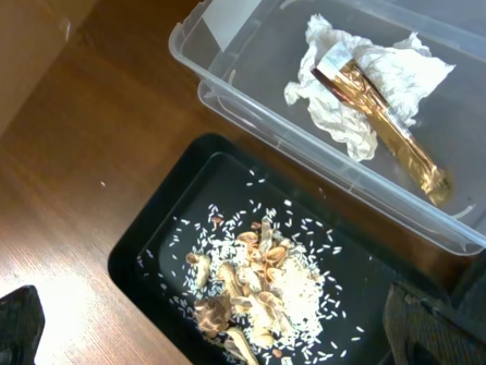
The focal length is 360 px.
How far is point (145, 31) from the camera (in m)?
0.480
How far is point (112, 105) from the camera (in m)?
0.468
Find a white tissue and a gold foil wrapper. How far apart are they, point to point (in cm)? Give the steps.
White tissue: pixel (405, 73), depth ≈ 32.1 cm
Gold foil wrapper: pixel (338, 72), depth ≈ 32.8 cm
Difference in the image plane ≈ 6.0 cm
Depth difference = 32.8 - 32.1 = 0.7 cm
Total distance = √(difference in the image plane² + depth difference²) = √(6.0² + 0.7²) = 6.0 cm
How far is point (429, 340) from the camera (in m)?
0.076
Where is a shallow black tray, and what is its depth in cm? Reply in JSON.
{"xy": [209, 177], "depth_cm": 39.8}
